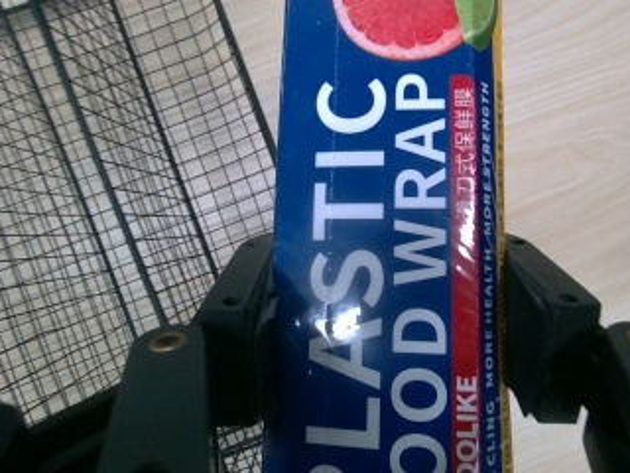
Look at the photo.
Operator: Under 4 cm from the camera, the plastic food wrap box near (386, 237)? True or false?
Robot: false
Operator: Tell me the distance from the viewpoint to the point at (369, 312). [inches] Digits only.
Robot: 3.2
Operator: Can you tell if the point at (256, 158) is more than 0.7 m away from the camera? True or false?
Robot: false
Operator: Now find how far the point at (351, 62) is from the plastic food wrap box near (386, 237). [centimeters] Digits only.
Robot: 3.8
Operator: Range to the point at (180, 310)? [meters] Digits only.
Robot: 0.336
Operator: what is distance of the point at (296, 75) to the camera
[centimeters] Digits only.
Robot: 9.2
